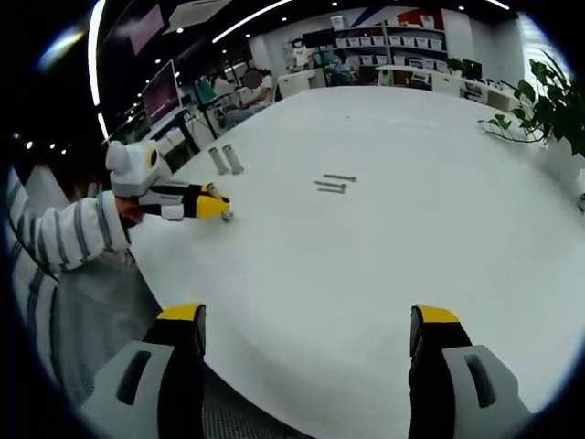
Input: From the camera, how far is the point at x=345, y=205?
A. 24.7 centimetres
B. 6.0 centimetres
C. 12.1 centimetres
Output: A
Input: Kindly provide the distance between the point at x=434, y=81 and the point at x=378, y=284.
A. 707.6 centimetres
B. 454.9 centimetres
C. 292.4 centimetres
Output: C
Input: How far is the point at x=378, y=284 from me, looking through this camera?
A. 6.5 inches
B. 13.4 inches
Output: A
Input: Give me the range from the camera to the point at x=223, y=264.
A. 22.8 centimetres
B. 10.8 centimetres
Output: A
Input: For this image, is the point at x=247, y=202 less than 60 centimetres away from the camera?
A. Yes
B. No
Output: A
